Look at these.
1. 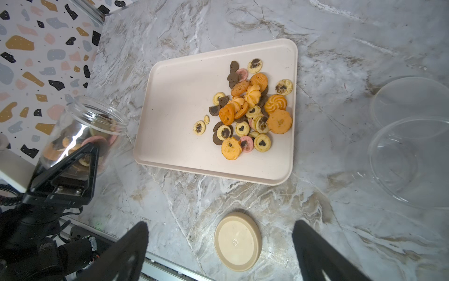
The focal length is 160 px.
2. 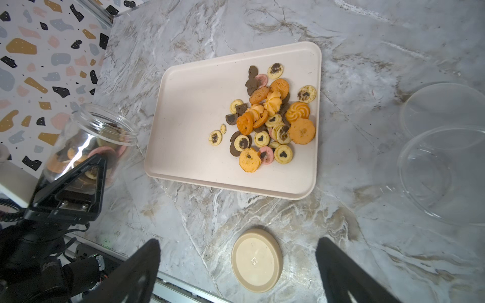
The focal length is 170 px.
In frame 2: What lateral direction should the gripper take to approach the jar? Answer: left
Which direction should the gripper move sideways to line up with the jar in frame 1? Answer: left
